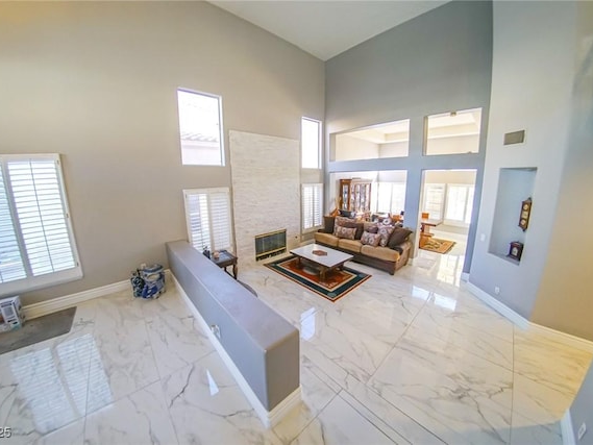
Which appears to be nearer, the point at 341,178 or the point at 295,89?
the point at 295,89

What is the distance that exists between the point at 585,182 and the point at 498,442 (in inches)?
105

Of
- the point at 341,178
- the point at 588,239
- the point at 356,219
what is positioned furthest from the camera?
the point at 341,178

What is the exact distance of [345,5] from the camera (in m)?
4.12

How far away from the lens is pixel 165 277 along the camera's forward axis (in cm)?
379

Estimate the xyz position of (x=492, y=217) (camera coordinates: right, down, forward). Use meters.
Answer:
(2.96, -0.08, 3.49)

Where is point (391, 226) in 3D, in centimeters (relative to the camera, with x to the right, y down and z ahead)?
(207, 9, 496)

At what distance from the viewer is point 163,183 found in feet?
11.8

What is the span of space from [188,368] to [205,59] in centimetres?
477

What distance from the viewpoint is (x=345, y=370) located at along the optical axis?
7.43ft

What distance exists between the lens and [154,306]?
10.1 ft

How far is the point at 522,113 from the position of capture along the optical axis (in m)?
2.97

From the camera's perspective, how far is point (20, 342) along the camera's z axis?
2.37 meters

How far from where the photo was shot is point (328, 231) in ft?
19.4

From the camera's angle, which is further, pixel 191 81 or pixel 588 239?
pixel 191 81

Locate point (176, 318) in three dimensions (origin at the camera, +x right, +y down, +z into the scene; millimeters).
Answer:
(-1641, 1300, 2865)

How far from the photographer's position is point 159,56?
3.38 meters

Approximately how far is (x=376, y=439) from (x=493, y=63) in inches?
188

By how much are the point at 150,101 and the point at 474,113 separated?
6073 millimetres

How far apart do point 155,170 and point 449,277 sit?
18.9ft

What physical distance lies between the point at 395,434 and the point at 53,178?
468 centimetres

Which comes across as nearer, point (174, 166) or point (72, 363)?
point (72, 363)

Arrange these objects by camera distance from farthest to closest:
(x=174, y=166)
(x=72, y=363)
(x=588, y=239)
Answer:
(x=174, y=166) > (x=588, y=239) > (x=72, y=363)
